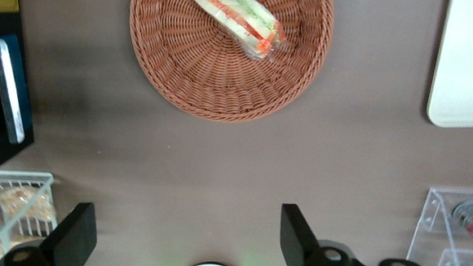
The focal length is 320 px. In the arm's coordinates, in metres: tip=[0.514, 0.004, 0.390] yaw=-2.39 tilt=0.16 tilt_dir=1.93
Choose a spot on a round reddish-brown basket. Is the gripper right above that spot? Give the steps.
Round reddish-brown basket: at (191, 61)
Spot straight below the gripper: (219, 67)
Gap right in the picture ≈ -0.046 m
Gap up in the picture ≈ 0.009 m
Picture right, in the arm's axes = (cos(yaw), sin(yaw)) = (cos(-2.39), sin(-2.39)) = (-0.731, -0.683)
Picture up, in the arm's axes = (-sin(yaw), cos(yaw)) = (0.683, -0.731)
Move = gap right × picture right + gap up × picture up = -0.046 × (-0.731, -0.683) + 0.009 × (0.683, -0.731) = (0.040, 0.025) m
New position = tip + move = (0.514, 0.004) + (0.040, 0.025) = (0.554, 0.029) m
Length of the move = √(0.040² + 0.025²) = 0.047 m
Lined up (within 0.02 m)? 0.047 ≥ 0.02, so no
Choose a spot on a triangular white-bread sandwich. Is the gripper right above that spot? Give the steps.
Triangular white-bread sandwich: at (245, 17)
Spot straight below the gripper: (219, 67)
Gap right in the picture ≈ 0.038 m
Gap up in the picture ≈ 0.083 m
Picture right, in the arm's axes = (cos(yaw), sin(yaw)) = (cos(-2.39), sin(-2.39)) = (-0.731, -0.683)
Picture up, in the arm's axes = (-sin(yaw), cos(yaw)) = (0.683, -0.731)
Move = gap right × picture right + gap up × picture up = 0.038 × (-0.731, -0.683) + 0.083 × (0.683, -0.731) = (0.029, -0.087) m
New position = tip + move = (0.514, 0.004) + (0.029, -0.087) = (0.543, -0.083) m
Length of the move = √(0.029² + (-0.087)²) = 0.092 m
Lined up (within 0.02 m)? 0.092 ≥ 0.02, so no
